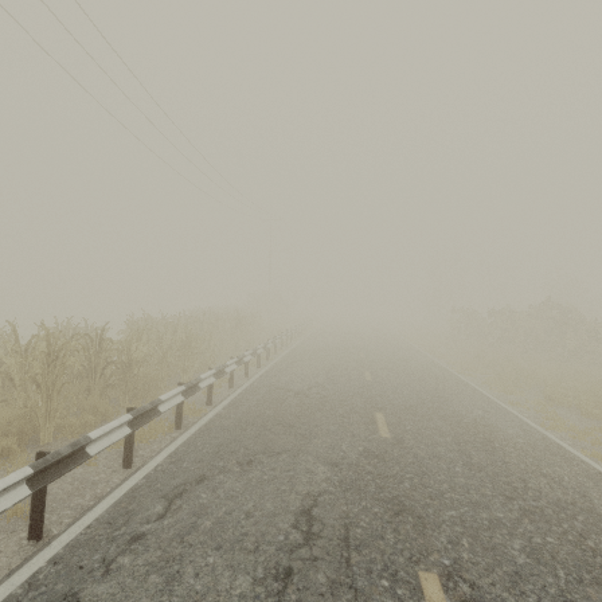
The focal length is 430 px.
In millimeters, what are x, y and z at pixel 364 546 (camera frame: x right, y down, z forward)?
(635, 2508, 4702)

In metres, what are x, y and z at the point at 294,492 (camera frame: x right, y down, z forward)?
(-0.10, 2.47, 5.82)

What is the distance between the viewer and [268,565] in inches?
168

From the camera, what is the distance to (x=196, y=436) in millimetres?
7993

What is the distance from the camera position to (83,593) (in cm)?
374

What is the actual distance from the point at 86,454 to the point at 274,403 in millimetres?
5789

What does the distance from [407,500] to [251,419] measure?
4.06m

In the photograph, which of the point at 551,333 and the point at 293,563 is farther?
the point at 551,333

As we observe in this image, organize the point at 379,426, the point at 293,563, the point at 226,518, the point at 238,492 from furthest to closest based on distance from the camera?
1. the point at 379,426
2. the point at 238,492
3. the point at 226,518
4. the point at 293,563

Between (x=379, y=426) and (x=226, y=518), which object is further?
(x=379, y=426)

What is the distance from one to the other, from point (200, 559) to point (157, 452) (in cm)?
339

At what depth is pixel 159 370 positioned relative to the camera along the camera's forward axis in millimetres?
11913

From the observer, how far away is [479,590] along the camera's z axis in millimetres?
4165

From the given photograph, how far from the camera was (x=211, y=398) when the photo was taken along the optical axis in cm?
1065

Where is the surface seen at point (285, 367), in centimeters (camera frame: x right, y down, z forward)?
(-63, 244, 1620)

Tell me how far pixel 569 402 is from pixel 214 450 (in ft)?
37.6

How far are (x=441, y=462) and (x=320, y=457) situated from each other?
1.96 metres

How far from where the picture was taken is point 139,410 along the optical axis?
21.0ft

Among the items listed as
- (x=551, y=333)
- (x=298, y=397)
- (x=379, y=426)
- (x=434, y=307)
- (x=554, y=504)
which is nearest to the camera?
(x=554, y=504)

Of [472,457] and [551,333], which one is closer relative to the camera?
[472,457]

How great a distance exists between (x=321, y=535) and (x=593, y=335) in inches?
914
